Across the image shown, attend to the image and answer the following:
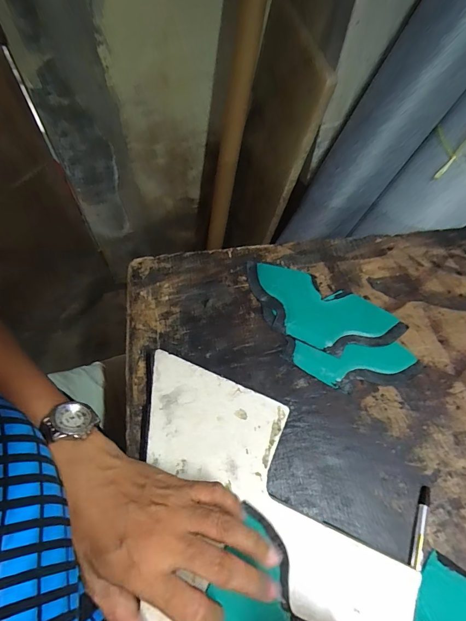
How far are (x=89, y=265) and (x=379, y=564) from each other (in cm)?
104.3

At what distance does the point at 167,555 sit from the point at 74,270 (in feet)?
3.205

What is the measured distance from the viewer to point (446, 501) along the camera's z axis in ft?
1.014

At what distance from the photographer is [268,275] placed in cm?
41.6

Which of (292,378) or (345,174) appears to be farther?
(345,174)

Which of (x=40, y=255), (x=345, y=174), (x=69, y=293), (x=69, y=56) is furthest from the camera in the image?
(x=69, y=293)

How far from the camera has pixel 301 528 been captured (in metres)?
0.275

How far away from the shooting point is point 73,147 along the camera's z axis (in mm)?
786

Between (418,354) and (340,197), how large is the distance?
275 millimetres

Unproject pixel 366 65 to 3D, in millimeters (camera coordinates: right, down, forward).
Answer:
(182, -333, 460)

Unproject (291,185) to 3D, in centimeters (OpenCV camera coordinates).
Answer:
(10.3, -21.8, 59.0)

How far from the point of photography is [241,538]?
234 mm

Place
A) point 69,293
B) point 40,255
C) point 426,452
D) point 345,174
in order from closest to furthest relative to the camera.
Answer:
point 426,452 → point 345,174 → point 40,255 → point 69,293

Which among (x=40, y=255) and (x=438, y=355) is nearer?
(x=438, y=355)

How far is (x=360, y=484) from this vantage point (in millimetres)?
313

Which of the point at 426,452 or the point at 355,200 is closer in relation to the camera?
the point at 426,452

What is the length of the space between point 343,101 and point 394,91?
9.1 centimetres

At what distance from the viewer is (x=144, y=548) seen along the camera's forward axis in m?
0.218

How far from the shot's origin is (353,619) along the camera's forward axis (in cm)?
24.8

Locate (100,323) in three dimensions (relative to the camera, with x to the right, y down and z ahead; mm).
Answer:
(-503, 49, 1285)

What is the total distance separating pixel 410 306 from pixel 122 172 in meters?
0.789

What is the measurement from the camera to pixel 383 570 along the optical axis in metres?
0.264

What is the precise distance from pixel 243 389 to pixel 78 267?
886 mm
